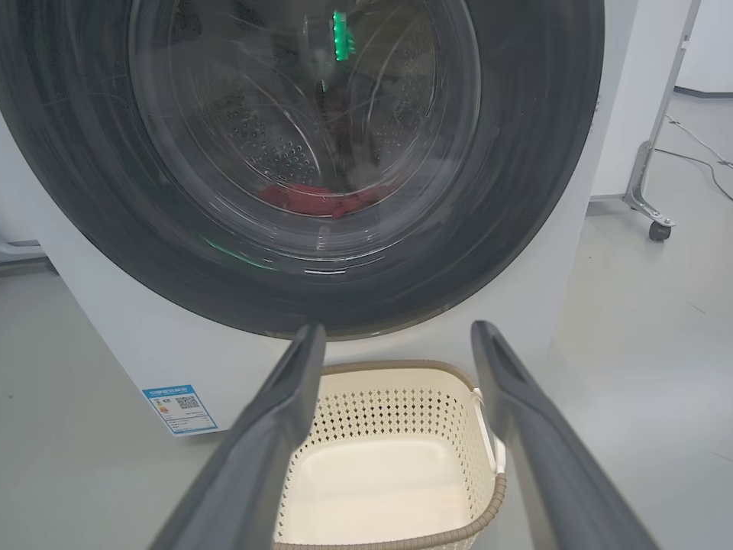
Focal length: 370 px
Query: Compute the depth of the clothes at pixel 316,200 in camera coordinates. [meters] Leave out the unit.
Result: 0.409
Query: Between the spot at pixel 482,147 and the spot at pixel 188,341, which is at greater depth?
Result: spot at pixel 188,341
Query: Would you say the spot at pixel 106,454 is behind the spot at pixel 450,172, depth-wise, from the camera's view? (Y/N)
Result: Y
